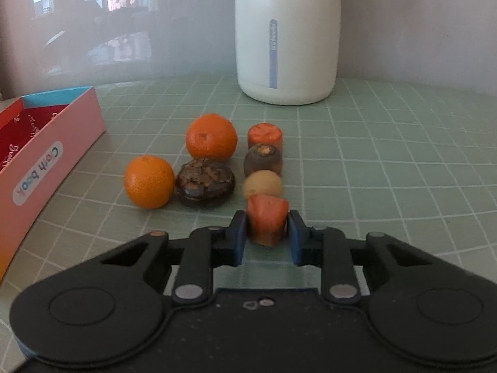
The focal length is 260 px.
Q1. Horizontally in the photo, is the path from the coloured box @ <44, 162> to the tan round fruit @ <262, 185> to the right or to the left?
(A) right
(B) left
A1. (A) right

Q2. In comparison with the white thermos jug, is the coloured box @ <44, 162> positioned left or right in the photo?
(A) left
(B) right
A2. (A) left

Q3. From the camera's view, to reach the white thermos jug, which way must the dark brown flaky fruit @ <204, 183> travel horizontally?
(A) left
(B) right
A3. (B) right

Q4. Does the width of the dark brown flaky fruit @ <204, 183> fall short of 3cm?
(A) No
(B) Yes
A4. (A) No

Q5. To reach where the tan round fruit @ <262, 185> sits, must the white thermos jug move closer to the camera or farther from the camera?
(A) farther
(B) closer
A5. (B) closer

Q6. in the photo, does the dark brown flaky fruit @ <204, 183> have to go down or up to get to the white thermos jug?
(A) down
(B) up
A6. (B) up

